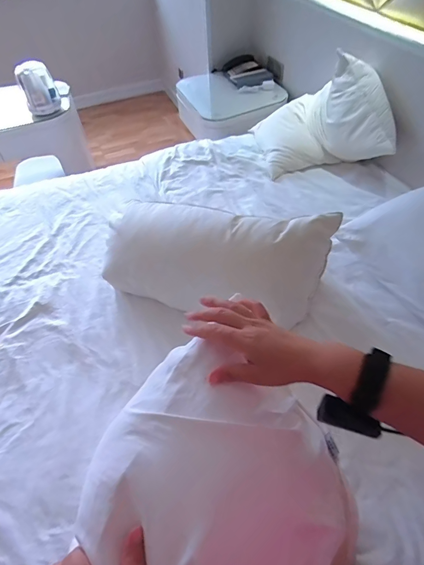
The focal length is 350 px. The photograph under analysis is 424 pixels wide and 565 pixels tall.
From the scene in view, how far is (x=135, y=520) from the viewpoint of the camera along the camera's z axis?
354 mm

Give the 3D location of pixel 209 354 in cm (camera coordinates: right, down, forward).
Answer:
(-0.3, 9.1, 44.3)

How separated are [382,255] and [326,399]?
0.905 meters

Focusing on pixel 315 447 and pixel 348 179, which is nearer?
pixel 315 447

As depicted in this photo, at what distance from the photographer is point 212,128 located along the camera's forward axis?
6.349 ft

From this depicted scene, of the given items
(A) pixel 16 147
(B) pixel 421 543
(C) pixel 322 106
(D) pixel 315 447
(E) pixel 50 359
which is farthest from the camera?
(A) pixel 16 147

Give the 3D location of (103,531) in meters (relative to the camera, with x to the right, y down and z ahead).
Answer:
(-0.108, 0.246, 0.344)

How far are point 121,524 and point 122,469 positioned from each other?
4.9cm

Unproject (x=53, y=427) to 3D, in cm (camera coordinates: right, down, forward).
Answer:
(-41.0, 37.5, 90.0)

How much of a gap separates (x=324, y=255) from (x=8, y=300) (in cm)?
104.3

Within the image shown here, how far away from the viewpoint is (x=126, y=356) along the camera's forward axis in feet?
3.311

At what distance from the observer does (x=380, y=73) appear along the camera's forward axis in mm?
1454

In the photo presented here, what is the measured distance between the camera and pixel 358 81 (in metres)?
1.397

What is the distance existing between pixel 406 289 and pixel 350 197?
516 millimetres

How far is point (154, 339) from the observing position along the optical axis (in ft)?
3.307

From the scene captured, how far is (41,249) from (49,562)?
97.2 centimetres

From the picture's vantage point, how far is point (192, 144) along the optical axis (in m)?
1.747

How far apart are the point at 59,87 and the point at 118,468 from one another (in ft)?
8.138

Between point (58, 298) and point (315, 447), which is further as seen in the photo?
point (58, 298)

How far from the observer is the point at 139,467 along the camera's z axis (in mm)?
374

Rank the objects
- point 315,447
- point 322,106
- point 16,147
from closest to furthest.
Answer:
point 315,447 < point 322,106 < point 16,147

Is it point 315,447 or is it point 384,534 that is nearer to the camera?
point 315,447

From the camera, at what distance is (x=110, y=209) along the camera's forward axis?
1430 mm
